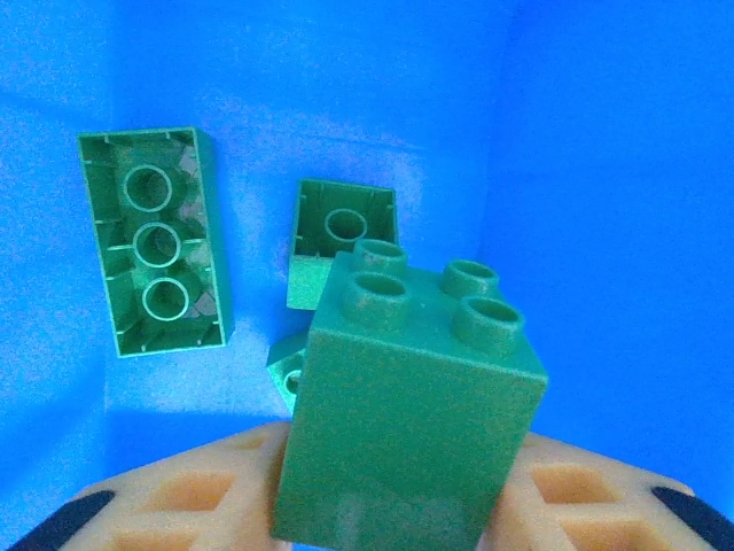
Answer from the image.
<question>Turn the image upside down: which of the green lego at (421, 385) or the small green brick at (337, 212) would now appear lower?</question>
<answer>The small green brick</answer>
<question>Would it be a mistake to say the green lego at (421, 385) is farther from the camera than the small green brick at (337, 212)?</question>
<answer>Yes</answer>
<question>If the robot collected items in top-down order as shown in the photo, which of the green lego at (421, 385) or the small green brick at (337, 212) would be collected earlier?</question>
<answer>The small green brick</answer>
